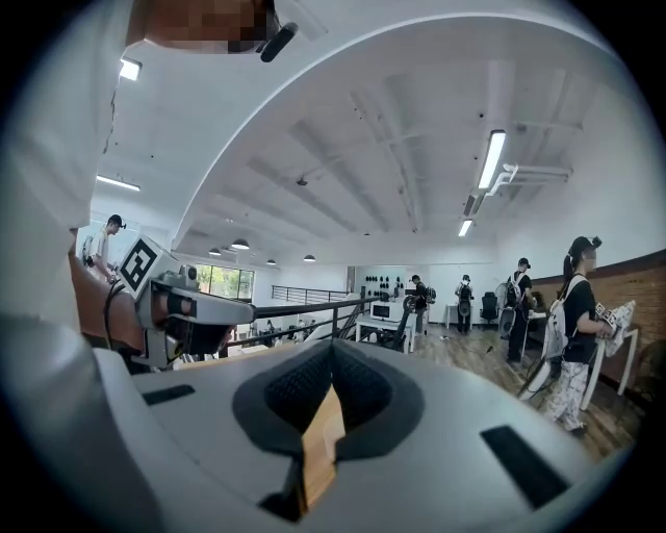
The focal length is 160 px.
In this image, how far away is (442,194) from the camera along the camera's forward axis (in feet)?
10.333

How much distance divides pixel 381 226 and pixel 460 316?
3.987 m

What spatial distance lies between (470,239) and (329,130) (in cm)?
551.5

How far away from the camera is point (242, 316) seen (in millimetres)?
172

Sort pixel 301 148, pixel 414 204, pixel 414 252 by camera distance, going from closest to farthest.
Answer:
pixel 301 148 → pixel 414 204 → pixel 414 252

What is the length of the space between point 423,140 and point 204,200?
3.278 metres

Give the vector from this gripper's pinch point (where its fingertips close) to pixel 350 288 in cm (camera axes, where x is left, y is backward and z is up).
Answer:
(-72.9, -617.6, -102.3)

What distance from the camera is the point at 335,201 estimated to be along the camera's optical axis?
4.382 meters

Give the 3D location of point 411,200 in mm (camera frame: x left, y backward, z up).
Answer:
(-1983, -3538, 1555)

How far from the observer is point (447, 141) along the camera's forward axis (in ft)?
5.766

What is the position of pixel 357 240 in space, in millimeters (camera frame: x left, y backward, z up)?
(-1070, -6599, 916)

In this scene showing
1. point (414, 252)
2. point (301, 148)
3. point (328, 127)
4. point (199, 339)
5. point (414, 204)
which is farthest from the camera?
point (414, 252)

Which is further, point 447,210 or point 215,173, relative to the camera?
point 447,210

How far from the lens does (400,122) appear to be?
170.7cm

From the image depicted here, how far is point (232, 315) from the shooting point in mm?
167

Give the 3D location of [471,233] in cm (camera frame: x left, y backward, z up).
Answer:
(-484.6, -434.2, 99.7)

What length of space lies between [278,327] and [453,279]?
8546 mm

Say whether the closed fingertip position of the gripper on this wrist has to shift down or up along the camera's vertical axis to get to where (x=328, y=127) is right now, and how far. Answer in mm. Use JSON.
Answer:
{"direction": "up", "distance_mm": 2162}

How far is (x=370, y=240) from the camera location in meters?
6.412

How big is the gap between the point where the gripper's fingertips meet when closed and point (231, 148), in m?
1.403

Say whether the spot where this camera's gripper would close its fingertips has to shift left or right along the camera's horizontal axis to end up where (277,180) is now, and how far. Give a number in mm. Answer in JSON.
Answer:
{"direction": "left", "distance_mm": 1278}

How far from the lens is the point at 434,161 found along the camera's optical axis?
2283 mm

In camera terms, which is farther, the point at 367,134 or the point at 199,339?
the point at 367,134

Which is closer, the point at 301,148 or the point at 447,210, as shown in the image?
the point at 301,148

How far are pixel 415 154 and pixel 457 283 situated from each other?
4.464 meters

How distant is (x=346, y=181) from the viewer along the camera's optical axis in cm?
331.1

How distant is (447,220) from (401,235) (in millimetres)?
1938
